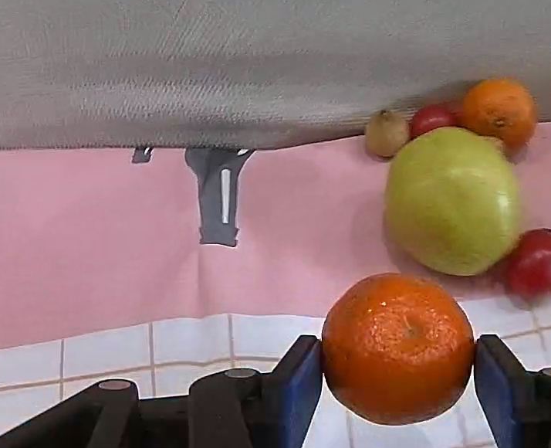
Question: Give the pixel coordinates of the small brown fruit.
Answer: (387, 132)

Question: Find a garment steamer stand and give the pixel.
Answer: Garment steamer stand not visible.

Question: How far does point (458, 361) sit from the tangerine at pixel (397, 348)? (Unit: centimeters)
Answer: 1.6

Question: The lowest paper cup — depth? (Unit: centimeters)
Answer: No lowest paper cup visible.

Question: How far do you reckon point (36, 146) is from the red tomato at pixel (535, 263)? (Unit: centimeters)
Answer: 29.6

